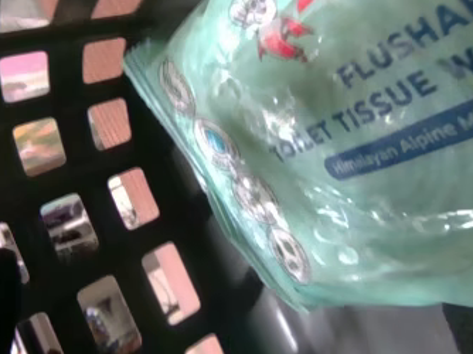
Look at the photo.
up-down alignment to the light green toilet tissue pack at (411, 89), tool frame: 5 cm up
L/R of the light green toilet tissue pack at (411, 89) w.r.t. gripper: right
